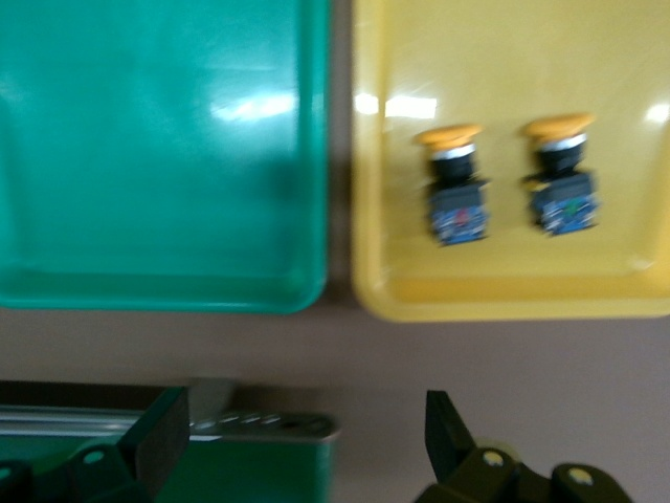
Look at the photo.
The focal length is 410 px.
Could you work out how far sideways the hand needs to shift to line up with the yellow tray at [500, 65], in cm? 12.4 centimetres right, more or less.
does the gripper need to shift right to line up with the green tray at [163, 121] No.
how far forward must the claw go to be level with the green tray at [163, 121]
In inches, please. 5.3 inches from the fingertips.
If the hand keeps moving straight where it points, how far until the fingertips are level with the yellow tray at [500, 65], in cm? Looks like 13.3 centimetres.
